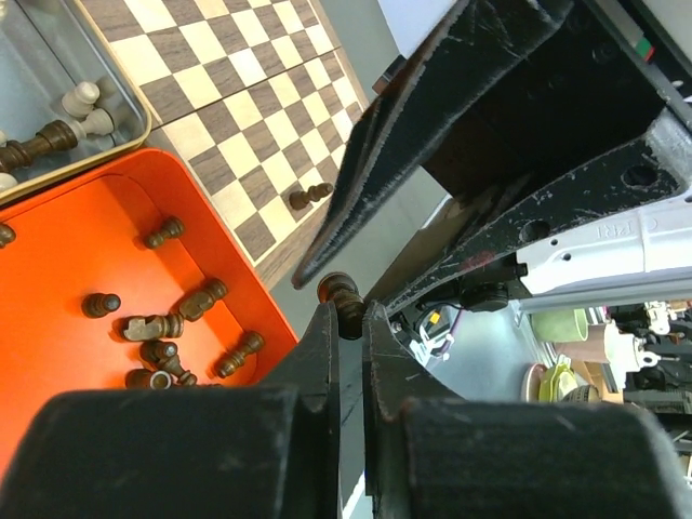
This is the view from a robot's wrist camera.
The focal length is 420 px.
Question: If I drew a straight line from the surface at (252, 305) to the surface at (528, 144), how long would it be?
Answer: 23.1cm.

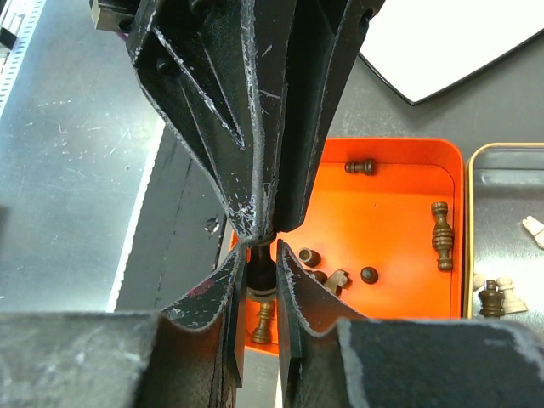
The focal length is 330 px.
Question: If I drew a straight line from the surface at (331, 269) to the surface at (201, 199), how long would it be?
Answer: 16.8cm.

